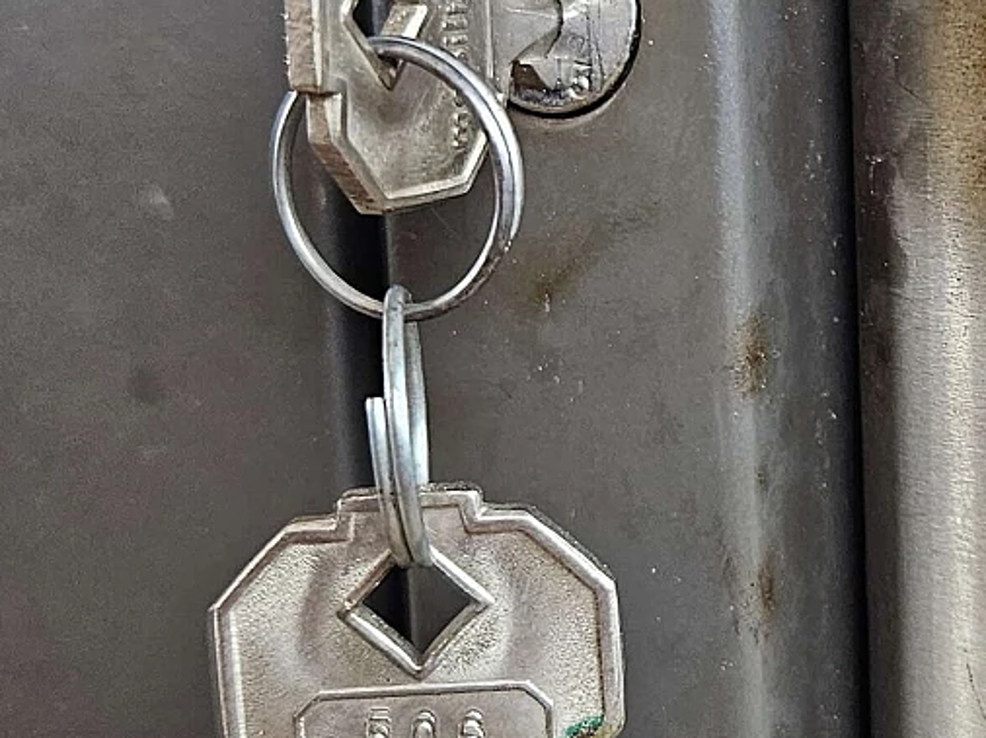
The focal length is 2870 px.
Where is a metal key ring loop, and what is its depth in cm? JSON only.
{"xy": [495, 160], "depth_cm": 18.9}
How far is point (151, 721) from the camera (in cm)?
21.9
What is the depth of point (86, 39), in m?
0.212
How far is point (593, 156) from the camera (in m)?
0.200
